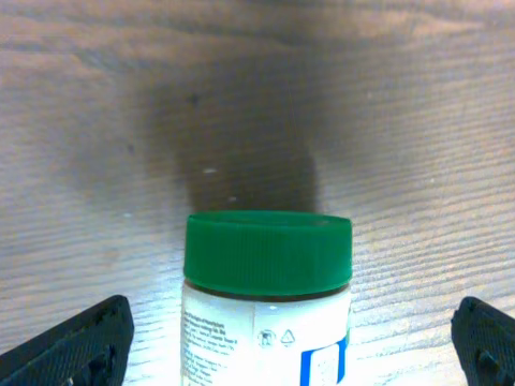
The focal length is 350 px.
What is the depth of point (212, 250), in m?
0.109
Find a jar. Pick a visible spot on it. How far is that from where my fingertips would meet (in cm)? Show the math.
Where the fingertips would meet: at (286, 316), depth ≈ 9.5 cm
Jar: at (264, 325), depth ≈ 10.6 cm
Forward = object depth - fingertip depth = 10.6 - 9.5 = 1.1 cm
Right of the fingertips ≈ -0.7 cm
Down from the fingertips ≈ 0.7 cm
Distance = √(forward² + right² + down²) = √(1.1² + (-0.7)² + 0.7²) = 1.5 cm
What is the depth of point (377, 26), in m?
0.179
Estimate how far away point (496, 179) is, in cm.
19.2
